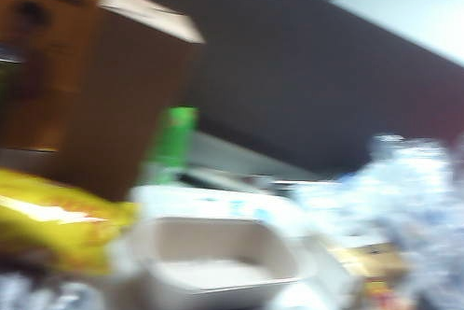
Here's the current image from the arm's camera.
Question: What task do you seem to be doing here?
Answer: The task isn't clear from this blurry view of a cluttered surface.

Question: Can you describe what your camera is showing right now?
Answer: It is a blurry, tilted view of a cluttered surface with a pale open container, a shiny yellow package, a brown box, a green object and some crinkly clear plastic.

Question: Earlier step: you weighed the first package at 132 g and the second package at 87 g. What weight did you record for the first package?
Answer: 132 g

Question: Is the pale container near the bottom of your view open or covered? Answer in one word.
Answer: Open

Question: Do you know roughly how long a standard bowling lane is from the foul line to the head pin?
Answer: It is about 18.3 metres, or 60 feet, long.

Question: Lateral offset, tool tip to the bowl at column 217, row 261?
Answer: Left 80 mm

Question: How far forward along the gripper's axis does the bowl at column 217, row 261 sit relative to the gripper's fingertips?
Answer: 303 mm

